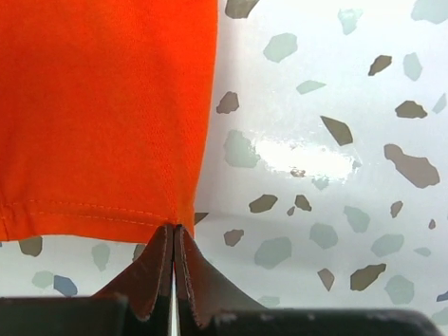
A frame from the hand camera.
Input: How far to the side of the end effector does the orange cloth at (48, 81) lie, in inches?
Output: left: 2.1
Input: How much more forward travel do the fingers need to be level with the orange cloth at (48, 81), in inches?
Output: 2.2
